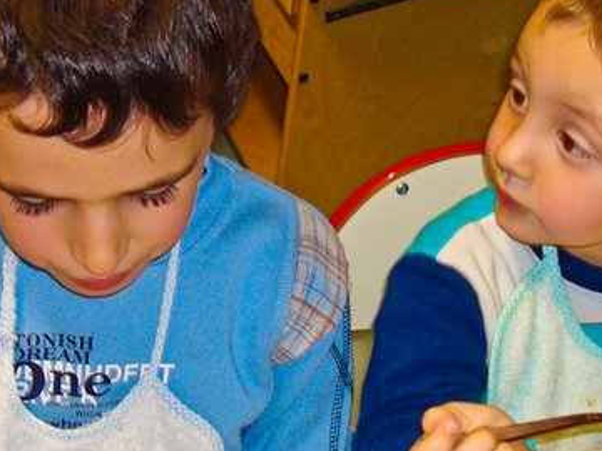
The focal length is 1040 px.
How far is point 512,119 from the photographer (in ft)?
3.74

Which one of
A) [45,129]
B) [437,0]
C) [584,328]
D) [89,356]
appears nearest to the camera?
[45,129]

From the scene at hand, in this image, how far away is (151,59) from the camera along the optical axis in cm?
84

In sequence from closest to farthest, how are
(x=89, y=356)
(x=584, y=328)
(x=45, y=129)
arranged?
(x=45, y=129) < (x=89, y=356) < (x=584, y=328)

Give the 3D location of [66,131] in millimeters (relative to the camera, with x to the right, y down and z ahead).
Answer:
(-181, -72, 809)

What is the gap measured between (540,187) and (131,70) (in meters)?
0.49

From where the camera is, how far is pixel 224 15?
903 millimetres

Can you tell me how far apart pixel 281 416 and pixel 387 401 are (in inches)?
5.2

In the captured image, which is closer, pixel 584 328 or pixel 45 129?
pixel 45 129

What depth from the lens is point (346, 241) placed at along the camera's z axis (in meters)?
1.43

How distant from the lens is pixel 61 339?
3.53 ft

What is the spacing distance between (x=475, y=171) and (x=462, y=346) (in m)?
0.35

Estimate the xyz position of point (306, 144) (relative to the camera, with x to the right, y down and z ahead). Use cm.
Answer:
(1, -17, 218)

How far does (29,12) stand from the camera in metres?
0.81

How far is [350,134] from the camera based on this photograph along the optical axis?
7.22 feet

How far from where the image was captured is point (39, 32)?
2.64 ft

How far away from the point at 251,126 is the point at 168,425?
59.0 inches

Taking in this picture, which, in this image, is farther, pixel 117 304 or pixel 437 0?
pixel 437 0

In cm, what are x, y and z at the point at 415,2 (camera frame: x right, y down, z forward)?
(22, -42, 202)

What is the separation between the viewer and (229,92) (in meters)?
0.94

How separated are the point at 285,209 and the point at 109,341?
0.24 metres

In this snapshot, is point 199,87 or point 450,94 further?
point 450,94

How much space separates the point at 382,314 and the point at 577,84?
1.09 feet
